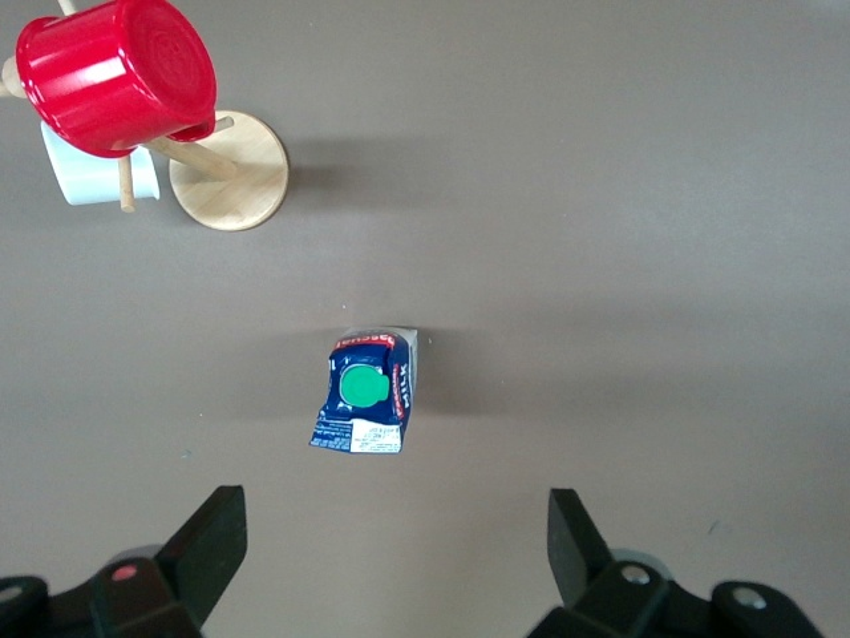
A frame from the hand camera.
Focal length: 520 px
To stack the red cup at (116, 73) on top of the green cap at (364, 386), which way across the picture must the red cup at (116, 73) be moved, left or right? Right
Would pushing the red cup at (116, 73) toward the gripper mean moving it leftward in the camera's view? No
For which would a laser rangefinder at the camera measure a shorter light flight time: the green cap at (364, 386) or the red cup at (116, 73)? The red cup
